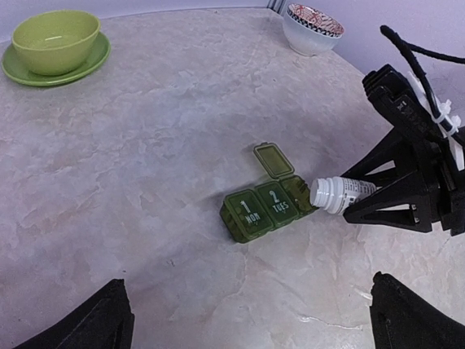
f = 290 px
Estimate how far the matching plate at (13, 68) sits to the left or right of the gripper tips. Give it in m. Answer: Left 0.284 meters
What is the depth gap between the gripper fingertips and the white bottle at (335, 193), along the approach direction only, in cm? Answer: 13.3 centimeters
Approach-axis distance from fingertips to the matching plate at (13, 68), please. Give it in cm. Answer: 21.7 centimeters
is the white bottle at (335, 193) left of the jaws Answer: No
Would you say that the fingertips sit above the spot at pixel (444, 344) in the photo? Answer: Yes
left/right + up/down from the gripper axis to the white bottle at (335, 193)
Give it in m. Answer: Right 0.075 meters / down 0.046 meters
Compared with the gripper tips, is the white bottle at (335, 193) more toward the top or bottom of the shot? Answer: Top
